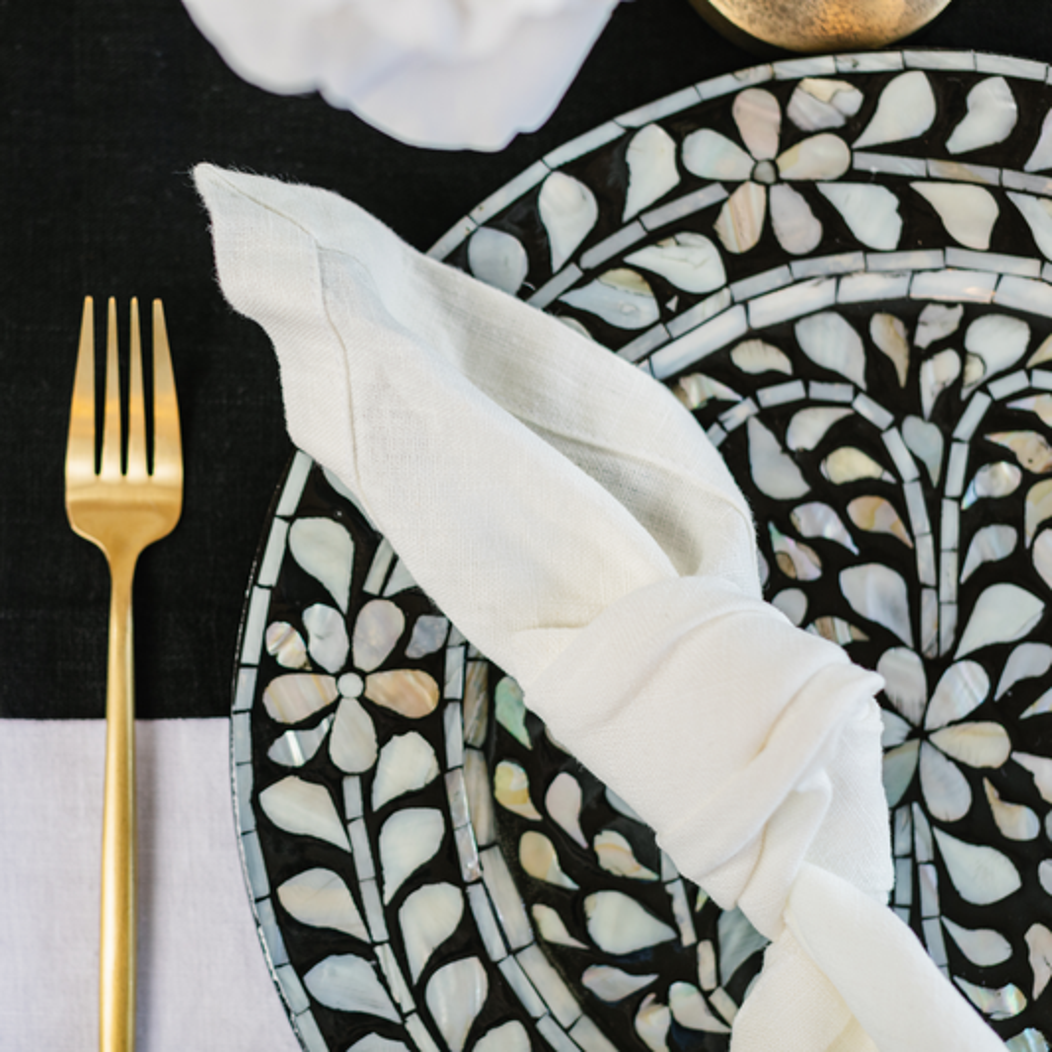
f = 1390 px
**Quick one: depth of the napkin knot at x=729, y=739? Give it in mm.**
326 millimeters.

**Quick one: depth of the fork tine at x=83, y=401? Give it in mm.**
407 millimeters.

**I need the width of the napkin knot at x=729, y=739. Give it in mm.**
60 millimeters.

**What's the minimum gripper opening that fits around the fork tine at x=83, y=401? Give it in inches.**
0.2 inches.

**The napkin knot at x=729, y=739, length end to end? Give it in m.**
0.094 meters.

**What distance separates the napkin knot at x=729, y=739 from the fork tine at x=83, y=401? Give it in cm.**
21.3 centimeters.

